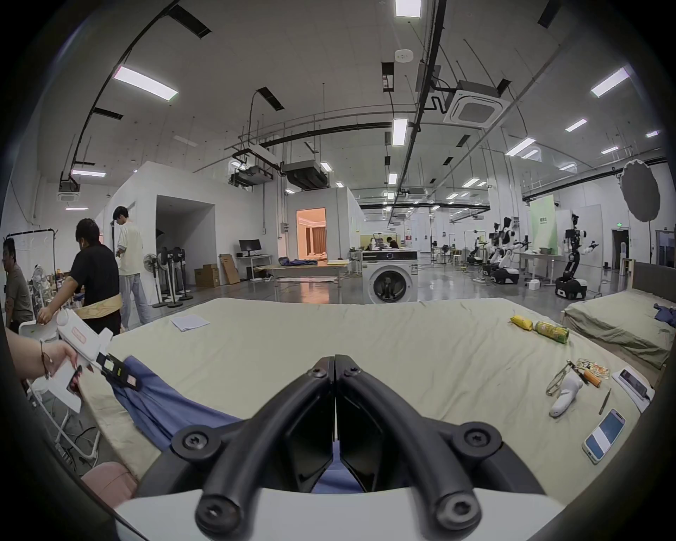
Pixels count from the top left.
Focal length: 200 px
(1) In this picture, how far from the camera is point x=214, y=212? Use m. Just the number.
Solution: 4.85
(2) For this image, determine the depth of point x=342, y=98. Use m. Just the number.
Solution: 4.42
(3) how far between point x=336, y=324 and point x=214, y=212
Use m. Just the number.
Solution: 5.66
(4) From the camera, how far is point x=393, y=185? Use m. Just the number.
Solution: 8.13
(5) Estimate the distance between the camera and point x=342, y=138. Use m. Just the number.
Solution: 6.90
(6) From this vantage point, how far off is point x=277, y=191? Use m. Just the number.
Solution: 6.56
(7) Tell me the distance from the viewpoint to point x=336, y=324. Use m. Just the number.
Solution: 0.86
(8) Along the viewing direction, how far away is point x=236, y=211? Use m. Just the number.
Solution: 5.71
